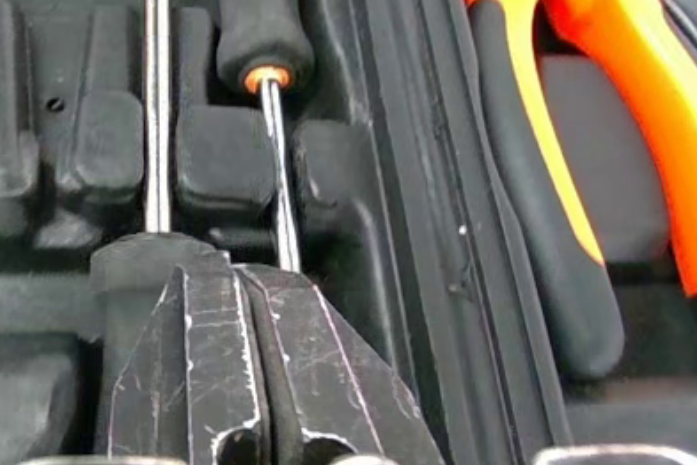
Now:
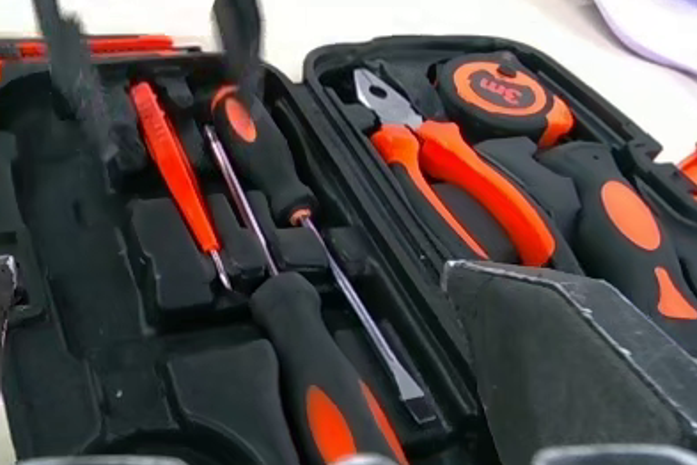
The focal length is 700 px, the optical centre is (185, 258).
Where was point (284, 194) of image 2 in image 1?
[245, 29]
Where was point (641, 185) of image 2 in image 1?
out of view
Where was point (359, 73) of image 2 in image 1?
out of view
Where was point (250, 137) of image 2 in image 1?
out of view
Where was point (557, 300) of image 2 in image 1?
on the gripper
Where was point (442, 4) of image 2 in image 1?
out of view
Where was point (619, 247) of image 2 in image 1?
out of view
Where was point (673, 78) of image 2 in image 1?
out of view
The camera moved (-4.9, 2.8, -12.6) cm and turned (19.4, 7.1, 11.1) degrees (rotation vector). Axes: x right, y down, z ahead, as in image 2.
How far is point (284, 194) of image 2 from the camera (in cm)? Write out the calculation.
Match in image 1: (245, 29)
Lens distortion: small
Corrected for the turn = (245, 29) rotated by (-19.4, -7.1, -11.1) degrees = (136, 274)
Disparity in x = 136 - 284 = -148 px
Pixels from centre = 136 - 185 = -49 px
Depth = (focal length · move right - pixels from centre · move ahead) / disparity = (700 · (-4.9) - (-49) · (-12.6)) / (-148) = (-3430 - 617.4) / (-148) = -4047.4 / (-148) = 27.3 cm
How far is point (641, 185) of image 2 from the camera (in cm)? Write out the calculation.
Match in image 1: out of view, so can't triangulate
Depth by eye ≈ 29.1 cm
